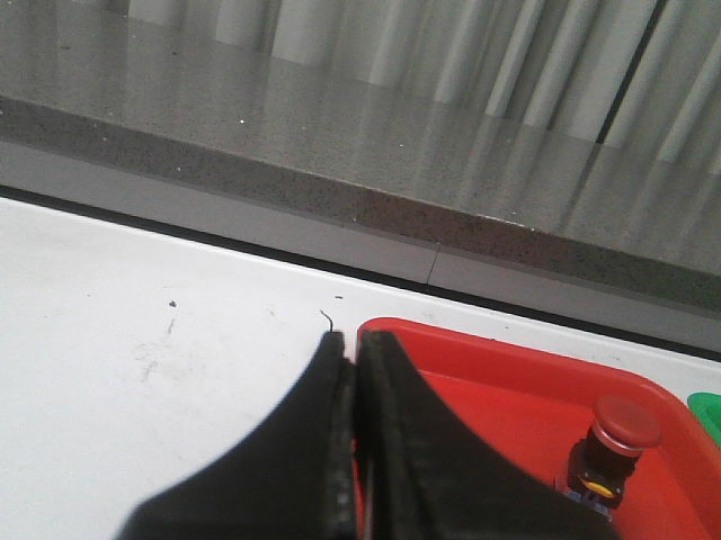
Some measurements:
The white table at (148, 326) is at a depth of 40.8 centimeters.
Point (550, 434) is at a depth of 40.4 centimeters.
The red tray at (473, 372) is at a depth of 43.5 centimeters.
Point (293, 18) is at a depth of 105.2 centimeters.
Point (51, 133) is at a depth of 50.4 centimeters.
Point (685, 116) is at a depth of 115.0 centimeters.
